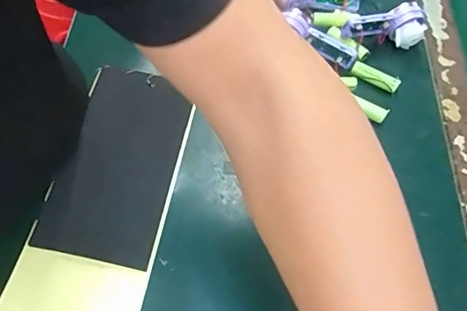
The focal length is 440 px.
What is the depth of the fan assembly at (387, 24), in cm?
48.3
